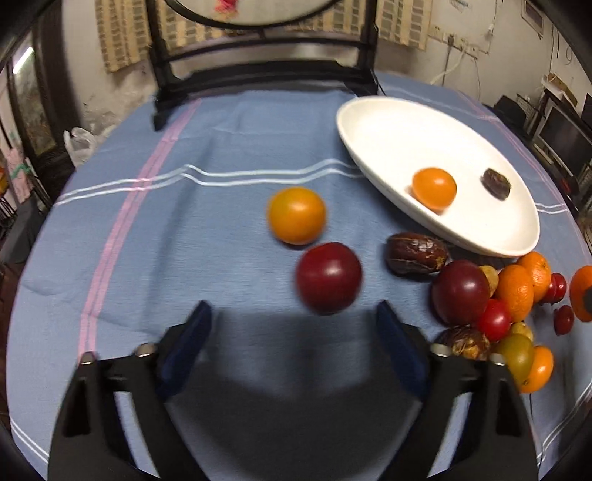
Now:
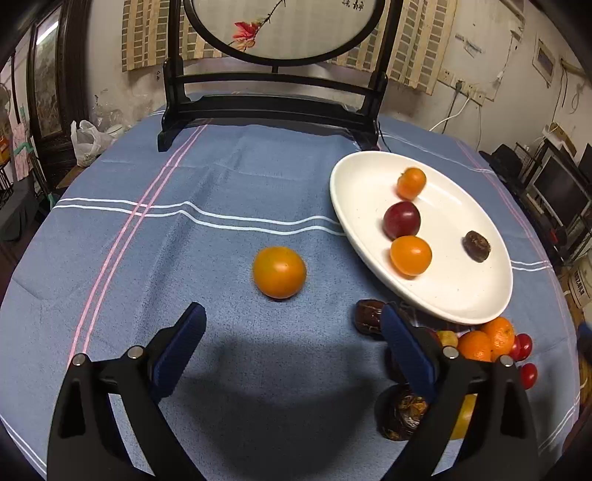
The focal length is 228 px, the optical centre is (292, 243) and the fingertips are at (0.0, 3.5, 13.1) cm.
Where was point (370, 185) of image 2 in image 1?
[380, 129]
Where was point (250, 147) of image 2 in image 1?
[249, 110]
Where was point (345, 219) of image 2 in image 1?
[360, 156]
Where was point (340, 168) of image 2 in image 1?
[345, 112]
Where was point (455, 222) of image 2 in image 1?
[471, 161]
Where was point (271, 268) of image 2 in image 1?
[288, 211]
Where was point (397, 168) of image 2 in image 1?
[405, 110]
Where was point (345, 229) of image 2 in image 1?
[362, 167]
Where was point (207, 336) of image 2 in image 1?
[224, 297]
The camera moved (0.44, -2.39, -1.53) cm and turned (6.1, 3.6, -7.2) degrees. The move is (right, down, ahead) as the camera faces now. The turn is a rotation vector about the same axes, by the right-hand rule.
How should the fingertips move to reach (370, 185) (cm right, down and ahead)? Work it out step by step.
In image 1: (380, 129)
Lens distortion: too large to triangulate
Depth ≈ 26.6 cm
Right of the camera ≈ 9.7 cm
Down from the camera ≈ -7.2 cm
Offset = (right, down, depth) − fingertips = (9.7, -7.2, 26.6) − (0.0, 3.5, 13.1) = (9.7, -10.7, 13.5) cm
If I closed now, would that point be between the fingertips? no
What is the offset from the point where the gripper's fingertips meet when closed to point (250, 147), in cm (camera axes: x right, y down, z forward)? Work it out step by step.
In image 1: (249, 110)
Lens distortion: too large to triangulate
Depth ≈ 30.6 cm
Right of the camera ≈ -6.1 cm
Down from the camera ≈ -14.0 cm
Offset = (right, down, depth) − fingertips = (-6.1, -14.0, 30.6) − (0.0, 3.5, 13.1) = (-6.1, -17.5, 17.5) cm
If I closed now, would that point be between the fingertips? no
